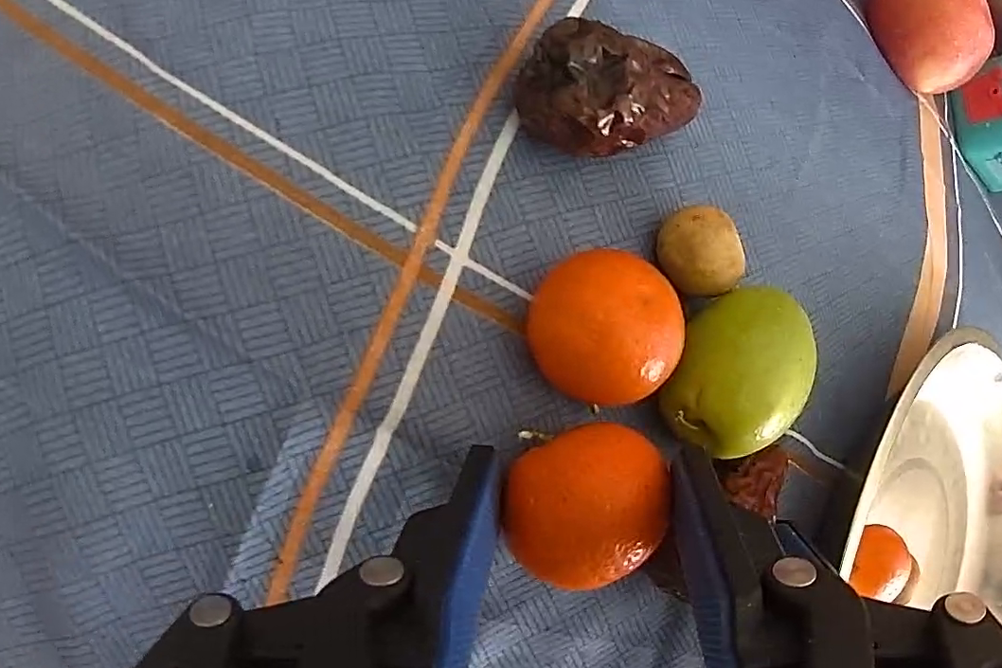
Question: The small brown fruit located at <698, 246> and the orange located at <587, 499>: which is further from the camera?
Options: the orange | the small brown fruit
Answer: the small brown fruit

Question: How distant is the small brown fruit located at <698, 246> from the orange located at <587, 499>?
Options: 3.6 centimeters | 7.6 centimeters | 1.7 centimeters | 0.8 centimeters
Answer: 7.6 centimeters

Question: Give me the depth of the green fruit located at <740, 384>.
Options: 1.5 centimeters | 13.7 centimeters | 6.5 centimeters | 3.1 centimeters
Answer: 13.7 centimeters

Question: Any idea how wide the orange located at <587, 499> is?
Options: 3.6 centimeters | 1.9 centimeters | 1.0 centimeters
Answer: 3.6 centimeters

